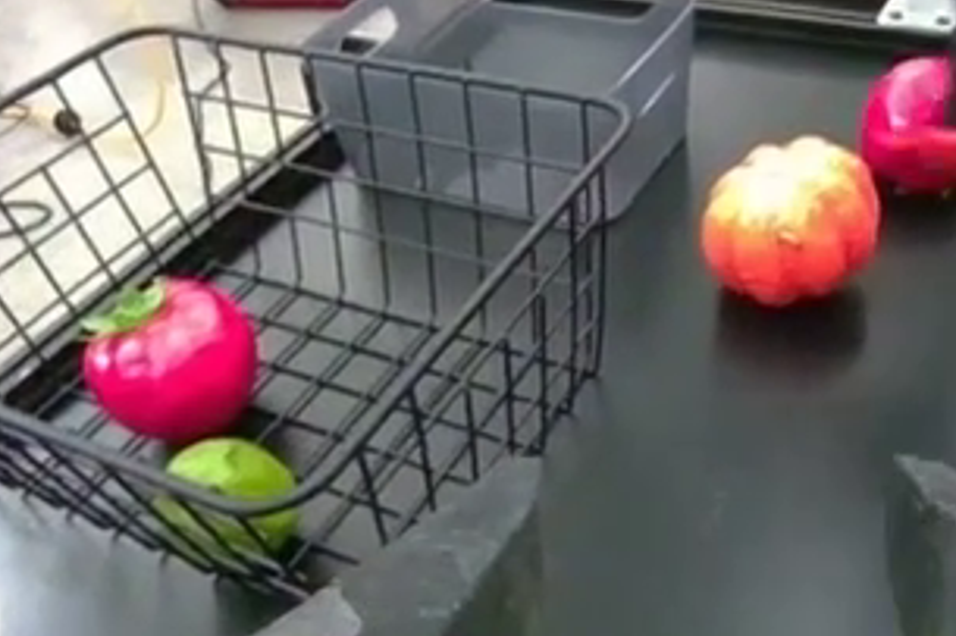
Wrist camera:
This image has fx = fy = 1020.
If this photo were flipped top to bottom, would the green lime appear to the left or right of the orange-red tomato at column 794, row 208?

left

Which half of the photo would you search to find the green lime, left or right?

left

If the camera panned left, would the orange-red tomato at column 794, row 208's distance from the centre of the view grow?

yes

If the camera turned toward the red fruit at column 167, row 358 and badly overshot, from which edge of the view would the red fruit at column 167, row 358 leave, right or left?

right

